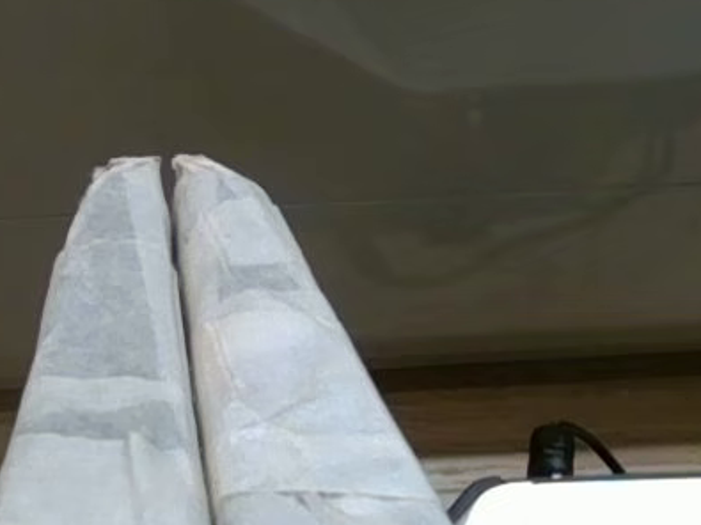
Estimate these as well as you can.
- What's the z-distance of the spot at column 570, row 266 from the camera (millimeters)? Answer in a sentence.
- The camera's distance to the spot at column 570, row 266 comes out to 789 mm.
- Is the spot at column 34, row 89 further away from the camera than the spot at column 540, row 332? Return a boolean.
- false
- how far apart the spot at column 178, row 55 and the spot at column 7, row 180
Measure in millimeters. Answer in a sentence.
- The distance separating the spot at column 178, row 55 and the spot at column 7, row 180 is roughly 131 mm.
